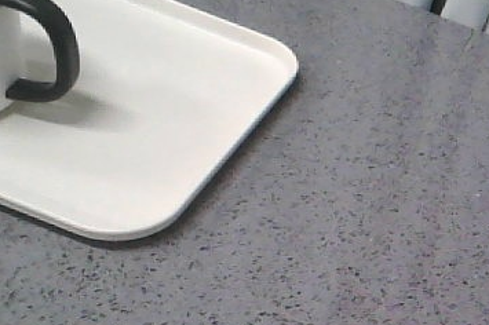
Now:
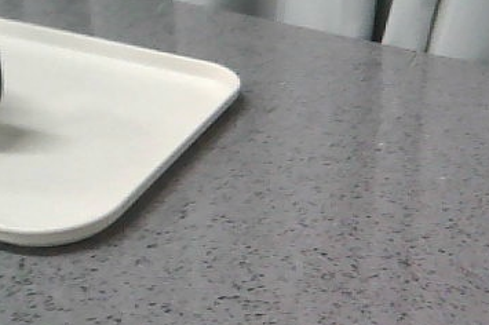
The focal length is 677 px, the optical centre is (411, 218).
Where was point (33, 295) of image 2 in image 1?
[100, 292]
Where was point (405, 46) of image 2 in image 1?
[464, 21]
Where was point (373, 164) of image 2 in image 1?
[415, 172]
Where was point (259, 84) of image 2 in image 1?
[316, 60]
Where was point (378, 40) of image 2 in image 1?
[437, 11]
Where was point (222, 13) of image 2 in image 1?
out of view
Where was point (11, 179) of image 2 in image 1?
[82, 159]
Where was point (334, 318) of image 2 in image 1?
out of view
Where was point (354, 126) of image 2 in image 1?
[402, 122]
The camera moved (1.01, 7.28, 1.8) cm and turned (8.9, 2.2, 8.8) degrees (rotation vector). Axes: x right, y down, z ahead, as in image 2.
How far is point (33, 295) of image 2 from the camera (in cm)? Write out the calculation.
Match in image 1: (100, 292)
Lens distortion: small
Corrected for the turn = (100, 292) rotated by (-8.9, -2.2, -8.8) degrees = (80, 455)
Shift in y = 455 − 295 = 160 px
Pixels from centre = 455 − 218 = 237 px
Depth = (focal length × move down − pixels from centre × move ahead) / shift = (677 × 7.28 − 237 × 1.8) / 160 = (4928.56 − 426.6) / 160 = 4501.96 / 160 = 28.1 cm
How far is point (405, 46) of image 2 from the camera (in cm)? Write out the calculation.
Match in image 1: (464, 21)
Lens distortion: small
Corrected for the turn = (464, 21) rotated by (-8.9, -2.2, -8.8) degrees = (415, 127)
Shift in y = 127 − 46 = 81 px
Pixels from centre = 127 − 218 = -91 px
Depth = (focal length × move down − pixels from centre × move ahead) / shift = (677 × 7.28 − (-91) × 1.8) / 81 = (4928.56 − (-163.8)) / 81 = 5092.36 / 81 = 62.9 cm
